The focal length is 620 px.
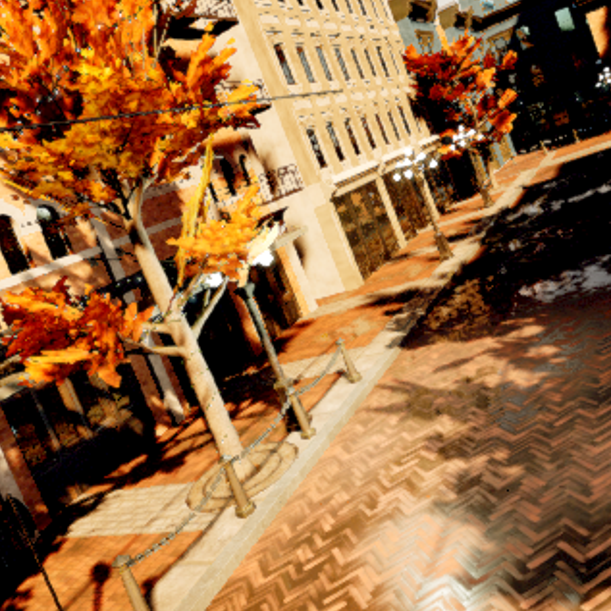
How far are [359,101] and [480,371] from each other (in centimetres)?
1675

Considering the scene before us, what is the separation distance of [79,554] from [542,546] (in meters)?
6.72

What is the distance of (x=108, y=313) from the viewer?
7.56m

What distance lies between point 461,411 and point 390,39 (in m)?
25.3

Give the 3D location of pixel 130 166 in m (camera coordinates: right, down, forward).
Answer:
(-2.28, -1.83, 7.84)

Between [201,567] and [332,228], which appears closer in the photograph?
[201,567]

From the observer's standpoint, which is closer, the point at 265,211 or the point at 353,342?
the point at 353,342

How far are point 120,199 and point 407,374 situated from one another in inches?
240

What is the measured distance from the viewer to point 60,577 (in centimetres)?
913

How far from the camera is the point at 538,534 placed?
20.6 feet

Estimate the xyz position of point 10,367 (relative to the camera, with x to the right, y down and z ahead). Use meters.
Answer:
(-4.88, 0.97, 10.32)

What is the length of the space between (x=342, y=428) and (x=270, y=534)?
8.74 feet

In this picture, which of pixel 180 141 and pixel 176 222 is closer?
pixel 180 141

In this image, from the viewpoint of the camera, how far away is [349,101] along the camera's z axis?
2355 centimetres

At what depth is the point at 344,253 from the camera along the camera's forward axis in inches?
798

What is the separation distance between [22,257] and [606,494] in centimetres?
1043

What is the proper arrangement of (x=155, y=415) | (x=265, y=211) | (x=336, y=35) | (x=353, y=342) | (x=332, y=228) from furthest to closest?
1. (x=336, y=35)
2. (x=332, y=228)
3. (x=265, y=211)
4. (x=353, y=342)
5. (x=155, y=415)

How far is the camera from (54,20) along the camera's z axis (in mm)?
6830

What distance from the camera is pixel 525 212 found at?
74.5ft

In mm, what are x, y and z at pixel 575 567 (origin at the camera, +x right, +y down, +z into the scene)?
(2368, 2264, 5722)

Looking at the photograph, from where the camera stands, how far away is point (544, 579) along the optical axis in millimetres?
5739

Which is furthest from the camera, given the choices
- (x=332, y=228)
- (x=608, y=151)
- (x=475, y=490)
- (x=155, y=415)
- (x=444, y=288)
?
(x=608, y=151)

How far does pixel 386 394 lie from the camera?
36.8 ft
